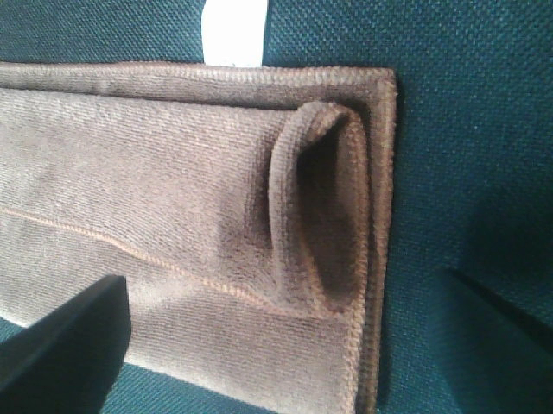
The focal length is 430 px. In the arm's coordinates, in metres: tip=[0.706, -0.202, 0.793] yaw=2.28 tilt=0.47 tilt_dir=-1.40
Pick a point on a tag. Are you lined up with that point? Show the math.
Tag: pixel (235, 30)
Going straight down, the gripper lands at: (288, 293)
Offset right in the picture ≈ -0.030 m
Offset up in the picture ≈ 0.082 m
Picture right, in the arm's axes = (cos(yaw), sin(yaw)) = (cos(2.28), sin(2.28)) = (-0.651, 0.759)
Picture up, in the arm's axes = (-sin(yaw), cos(yaw)) = (-0.759, -0.651)
Move = offset right * picture right + offset up * picture up = -0.030 * (-0.651, 0.759) + 0.082 * (-0.759, -0.651) = (-0.043, -0.076) m
Goal = tip + move = (0.706, -0.202) + (-0.043, -0.076) = (0.663, -0.278) m
Length of the move = sqrt((-0.043)^2 + (-0.076)^2) = 0.087 m
Lined up (within 0.02 m)? 0.087 >= 0.02, so no
